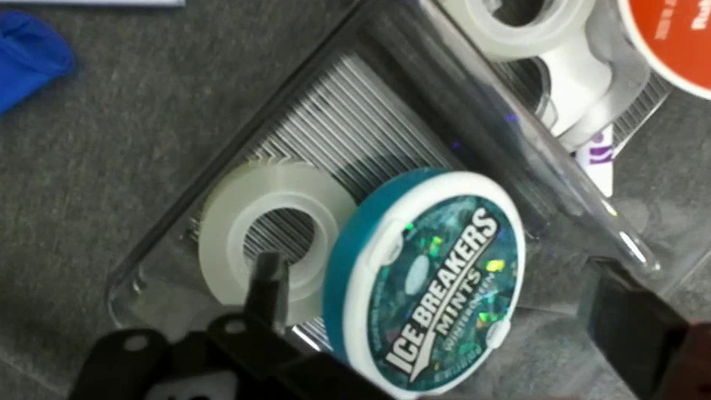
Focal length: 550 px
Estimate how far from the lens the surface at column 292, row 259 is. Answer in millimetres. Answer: ~202 mm
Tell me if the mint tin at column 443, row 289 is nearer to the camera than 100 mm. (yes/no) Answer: no
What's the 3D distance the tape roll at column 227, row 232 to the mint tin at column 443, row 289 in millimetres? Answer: ~75 mm
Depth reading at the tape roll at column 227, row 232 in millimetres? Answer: ~184 mm
